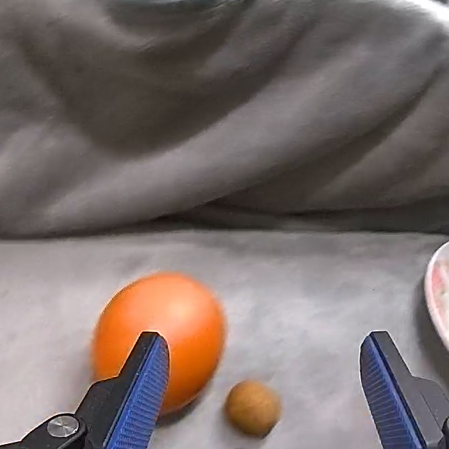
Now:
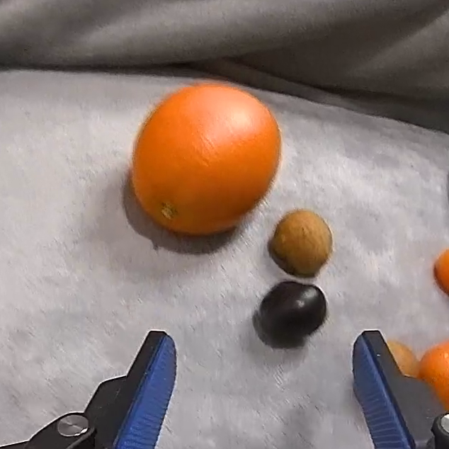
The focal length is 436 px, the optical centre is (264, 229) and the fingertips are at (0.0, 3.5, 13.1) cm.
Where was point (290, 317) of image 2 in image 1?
out of view
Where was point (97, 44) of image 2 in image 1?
[59, 215]
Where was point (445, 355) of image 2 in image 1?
out of view
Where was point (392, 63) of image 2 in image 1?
[351, 184]
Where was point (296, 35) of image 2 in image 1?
[244, 182]
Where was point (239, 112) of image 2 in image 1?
[181, 303]
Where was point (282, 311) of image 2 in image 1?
out of view
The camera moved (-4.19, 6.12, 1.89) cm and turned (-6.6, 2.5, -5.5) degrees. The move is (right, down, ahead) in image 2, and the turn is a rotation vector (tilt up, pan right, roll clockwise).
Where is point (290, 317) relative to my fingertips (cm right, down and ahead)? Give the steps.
Match in image 1: out of view, so can't triangulate
Estimated depth ~ 16.6 cm
Right of the camera = (x - centre x) * depth / focal length = (290 - 264) * 16.6 / 436 = 1.0 cm
Down from the camera = (y - centre y) * depth / focal length = (317 - 229) * 16.6 / 436 = 3.4 cm
Offset = (right, down, depth) - fingertips = (1.0, 3.4, 16.6) - (0.0, 3.5, 13.1) = (1.0, -0.1, 3.5) cm
Would the fingertips close on that exact spot? no
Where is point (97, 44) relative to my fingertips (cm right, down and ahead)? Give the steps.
Match in image 1: (59, 215)
Lens distortion: too large to triangulate
Estimated depth ~ 24.1 cm
Right of the camera ~ -10.5 cm
Down from the camera ~ -11.6 cm
Offset = (right, down, depth) - fingertips = (-10.5, -11.6, 24.1) - (0.0, 3.5, 13.1) = (-10.5, -15.1, 11.0) cm
Would the fingertips close on that exact spot? no
